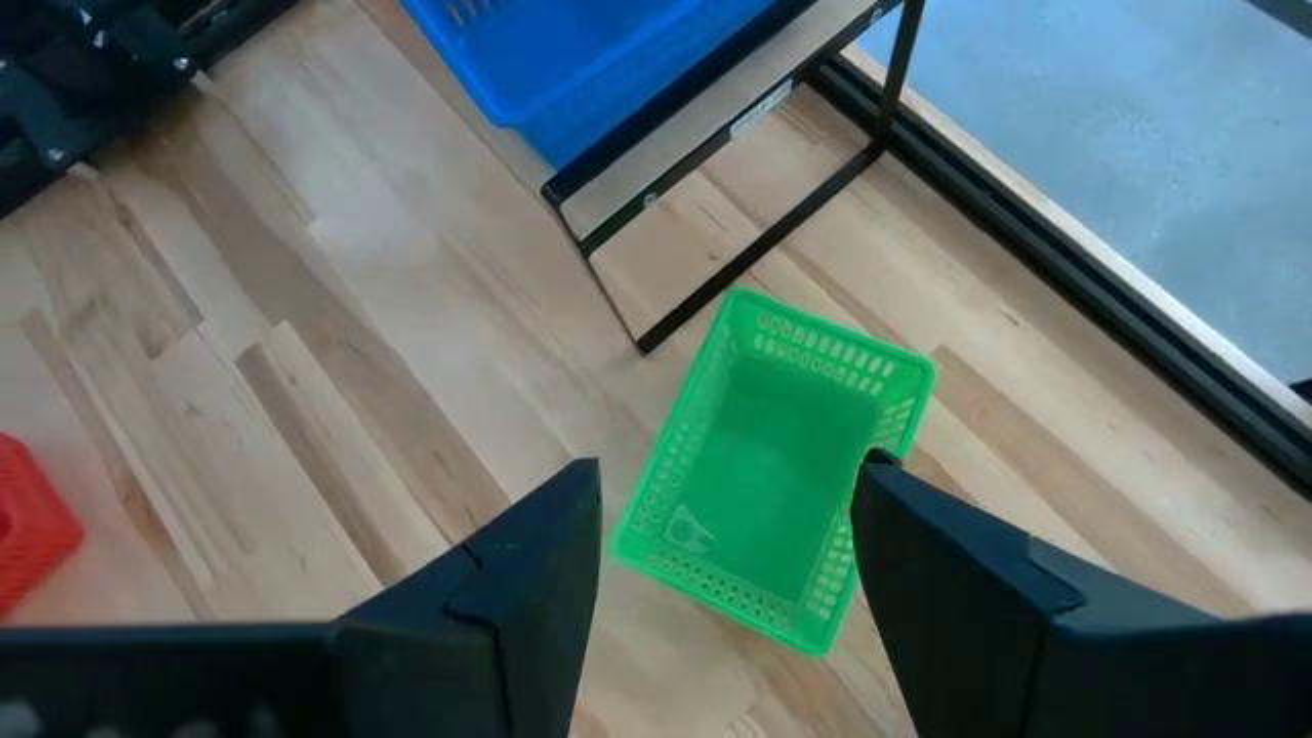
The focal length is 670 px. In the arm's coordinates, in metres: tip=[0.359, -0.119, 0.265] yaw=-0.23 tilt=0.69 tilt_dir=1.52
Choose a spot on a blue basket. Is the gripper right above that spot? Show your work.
Blue basket: at (626, 42)
Spot straight below the gripper: (758, 557)
Error right in the picture ≈ -0.034 m
Error up in the picture ≈ 0.155 m
Picture right, in the arm's axes = (cos(yaw), sin(yaw)) = (cos(-0.23), sin(-0.23)) = (0.974, -0.228)
Picture up, in the arm's axes = (-sin(yaw), cos(yaw)) = (0.228, 0.974)
Move = error right * picture right + error up * picture up = -0.034 * (0.974, -0.228) + 0.155 * (0.228, 0.974) = (0.002, 0.159) m
Goal = tip + move = (0.359, -0.119) + (0.002, 0.159) = (0.361, 0.040) m
Distance to move = sqrt(0.002^2 + 0.159^2) = 0.159 m
Lined up (within 0.02 m)? 0.159 >= 0.02, so no
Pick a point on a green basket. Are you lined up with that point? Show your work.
Green basket: at (804, 392)
Spot straight below the gripper: (758, 557)
Error right in the picture ≈ 0.030 m
Error up in the picture ≈ 0.093 m
Picture right, in the arm's axes = (cos(yaw), sin(yaw)) = (cos(-0.23), sin(-0.23)) = (0.974, -0.228)
Picture up, in the arm's axes = (-sin(yaw), cos(yaw)) = (0.228, 0.974)
Move = error right * picture right + error up * picture up = 0.030 * (0.974, -0.228) + 0.093 * (0.228, 0.974) = (0.050, 0.084) m
Goal = tip + move = (0.359, -0.119) + (0.050, 0.084) = (0.409, -0.035) m
Distance to move = sqrt(0.050^2 + 0.084^2) = 0.098 m
Lined up (within 0.02 m)? 0.098 >= 0.02, so no
